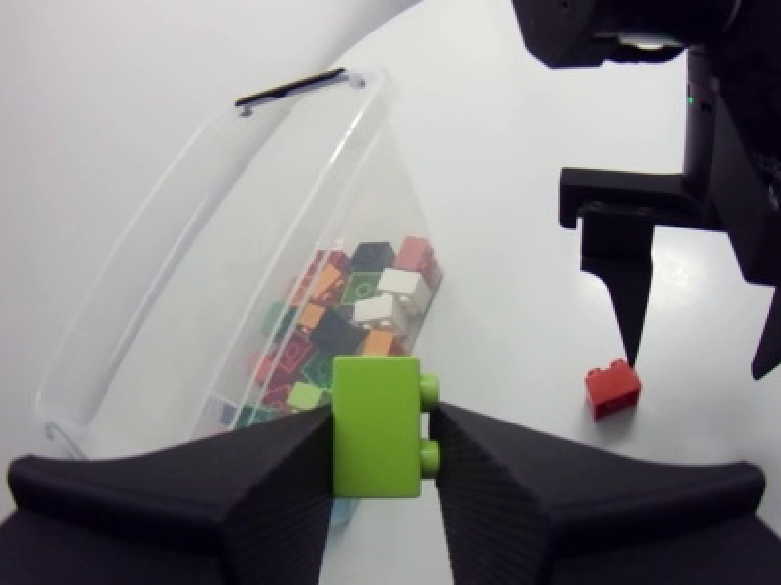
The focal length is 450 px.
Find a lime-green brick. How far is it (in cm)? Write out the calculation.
Position in the image: (379, 426)
Opposite edges: (384, 355), (384, 499)
Size in the image = 499 - 355 = 144 px
True size ~ 3.2 cm
Depth = focal length * true size / size in the image = 450 * 3.2 / 144 = 10.0 cm
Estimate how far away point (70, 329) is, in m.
0.245
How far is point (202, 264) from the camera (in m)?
0.328
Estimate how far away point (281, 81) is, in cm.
68.8
